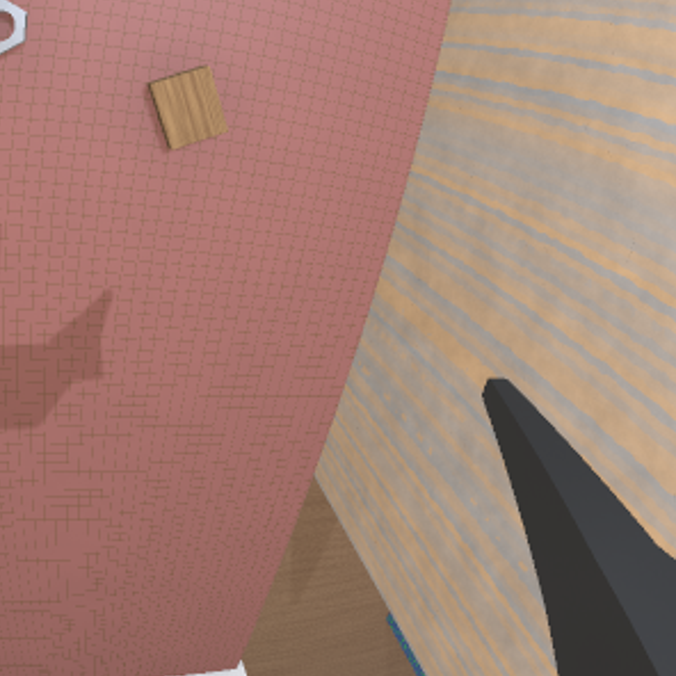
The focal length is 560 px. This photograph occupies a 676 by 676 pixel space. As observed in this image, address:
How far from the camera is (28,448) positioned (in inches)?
16.27

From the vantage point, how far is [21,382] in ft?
1.258

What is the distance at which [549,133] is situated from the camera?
0.692m

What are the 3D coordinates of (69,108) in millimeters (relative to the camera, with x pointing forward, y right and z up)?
(309, -168, 151)

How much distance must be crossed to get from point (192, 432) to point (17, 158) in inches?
10.90

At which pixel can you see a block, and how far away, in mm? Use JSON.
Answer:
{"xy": [188, 106], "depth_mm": 325}

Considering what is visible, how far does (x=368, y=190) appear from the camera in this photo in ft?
1.428

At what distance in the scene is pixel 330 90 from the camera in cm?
38.1

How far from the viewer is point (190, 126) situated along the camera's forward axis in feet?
1.091

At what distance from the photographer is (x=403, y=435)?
970 mm

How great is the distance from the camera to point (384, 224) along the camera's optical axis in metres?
0.457

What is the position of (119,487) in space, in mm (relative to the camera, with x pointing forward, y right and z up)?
(473, -198, -140)
